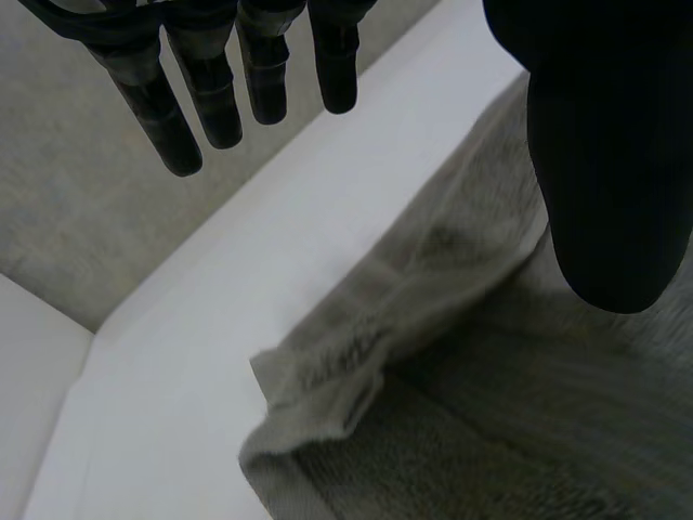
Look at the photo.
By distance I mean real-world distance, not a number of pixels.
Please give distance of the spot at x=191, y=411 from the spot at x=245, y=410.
approx. 6 cm
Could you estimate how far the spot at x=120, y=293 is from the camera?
approx. 65 cm
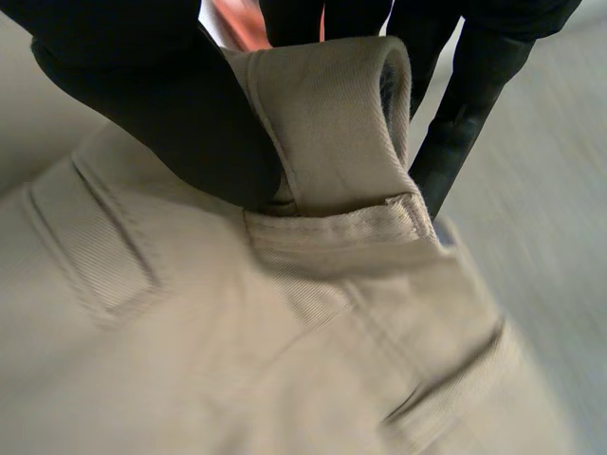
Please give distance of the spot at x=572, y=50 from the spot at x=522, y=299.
approx. 47 cm
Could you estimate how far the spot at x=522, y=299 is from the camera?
approx. 58 cm
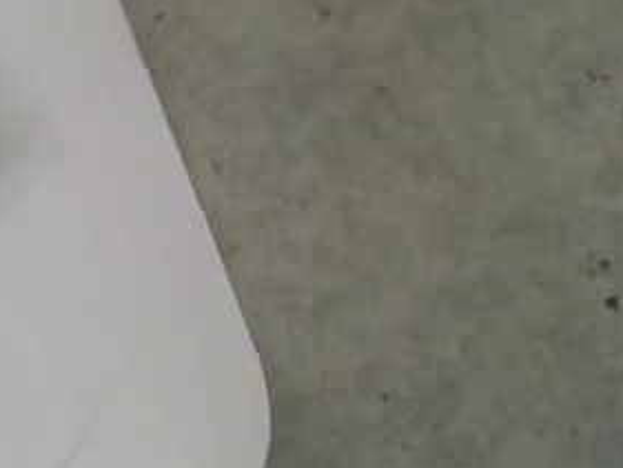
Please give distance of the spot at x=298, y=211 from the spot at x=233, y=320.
approx. 8 cm
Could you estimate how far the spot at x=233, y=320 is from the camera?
approx. 53 cm
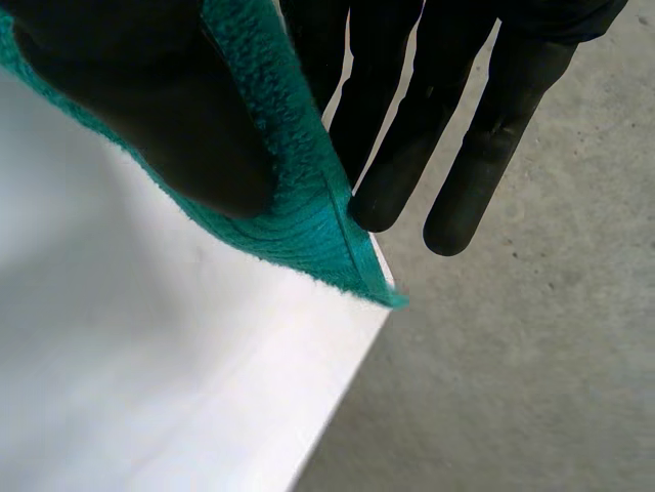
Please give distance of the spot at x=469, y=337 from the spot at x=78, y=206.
approx. 65 cm
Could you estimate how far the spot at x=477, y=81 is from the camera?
approx. 58 cm
